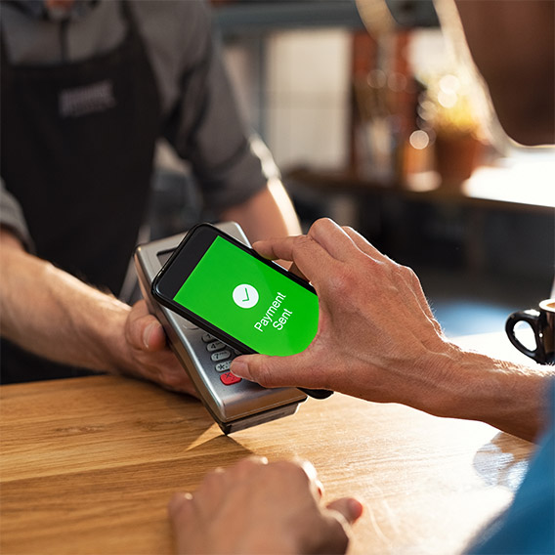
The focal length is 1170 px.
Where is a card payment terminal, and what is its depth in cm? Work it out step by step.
Position in the image: (211, 353)
Edge pixels: (143, 245), (256, 423)
Apparent span = sqrt((256 - 143)**2 + (423 - 245)**2) = 211 px
Actual span ~ 14.8 cm
Distance = focal length * actual span / apparent span = 1170 * 14.8 / 211 = 82.1 cm
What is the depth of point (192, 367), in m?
0.823
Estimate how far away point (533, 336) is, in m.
0.876
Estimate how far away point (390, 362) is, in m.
0.756
